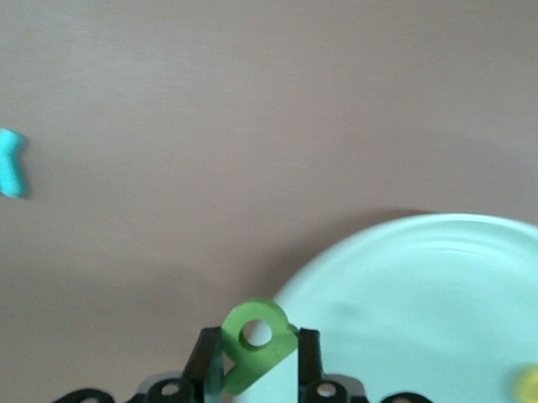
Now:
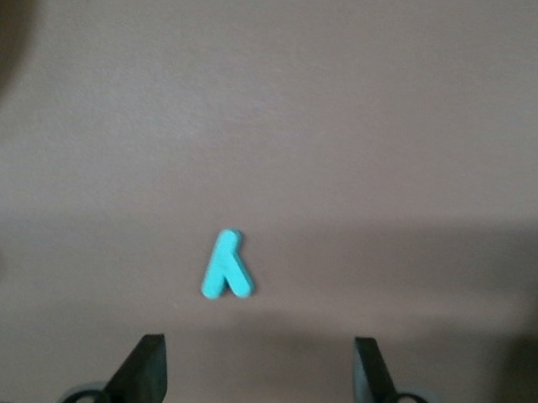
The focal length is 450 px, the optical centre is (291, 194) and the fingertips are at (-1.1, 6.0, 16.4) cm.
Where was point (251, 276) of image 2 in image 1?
[26, 180]
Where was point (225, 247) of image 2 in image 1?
[1, 146]
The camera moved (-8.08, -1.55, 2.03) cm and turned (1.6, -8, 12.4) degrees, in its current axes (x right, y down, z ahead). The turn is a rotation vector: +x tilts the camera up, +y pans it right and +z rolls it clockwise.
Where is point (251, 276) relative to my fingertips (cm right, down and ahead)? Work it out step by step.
In image 1: (26, 180)
Lens distortion: small
With the camera's turn undone = (26, 180) rotated by (-1.6, 8, -12.4) degrees = (108, 240)
Parallax in x = 108 - 251 = -143 px
Pixels from centre = 108 - 291 = -183 px
Depth = (focal length * move right - pixels from centre * move ahead) / parallax = (450 * (-8.08) - (-183) * 2.03) / (-143) = (-3636 - (-371.49)) / (-143) = -3264.51 / (-143) = 22.8 cm
Right of the camera = (x - centre x) * depth / focal length = (251 - 291) * 22.8 / 450 = -2.0 cm
Down from the camera = (y - centre y) * depth / focal length = (276 - 194) * 22.8 / 450 = 4.2 cm
Offset = (right, down, depth) - fingertips = (-2.0, 4.2, 22.8) - (-1.1, 6.0, 16.4) = (-0.9, -1.8, 6.4) cm
Between the fingers? no
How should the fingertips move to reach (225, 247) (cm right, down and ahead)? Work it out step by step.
In image 1: (1, 146)
Lens distortion: small
With the camera's turn undone = (1, 146) rotated by (-1.6, 8, -12.4) degrees = (81, 214)
Parallax in x = 81 - 225 = -144 px
Pixels from centre = 81 - 291 = -210 px
Depth = (focal length * move right - pixels from centre * move ahead) / parallax = (450 * (-8.08) - (-210) * 2.03) / (-144) = (-3636 - (-426.3)) / (-144) = -3209.7 / (-144) = 22.3 cm
Right of the camera = (x - centre x) * depth / focal length = (225 - 291) * 22.3 / 450 = -3.3 cm
Down from the camera = (y - centre y) * depth / focal length = (247 - 194) * 22.3 / 450 = 2.6 cm
Offset = (right, down, depth) - fingertips = (-3.3, 2.6, 22.3) - (-1.1, 6.0, 16.4) = (-2.2, -3.4, 5.9) cm
Between the fingers? no
